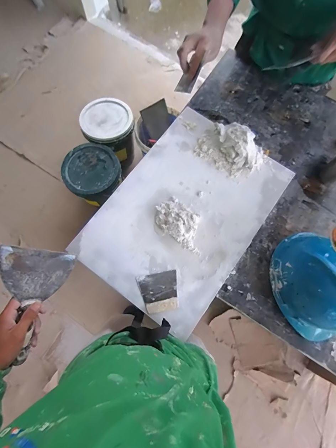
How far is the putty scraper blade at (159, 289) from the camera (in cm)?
63.3
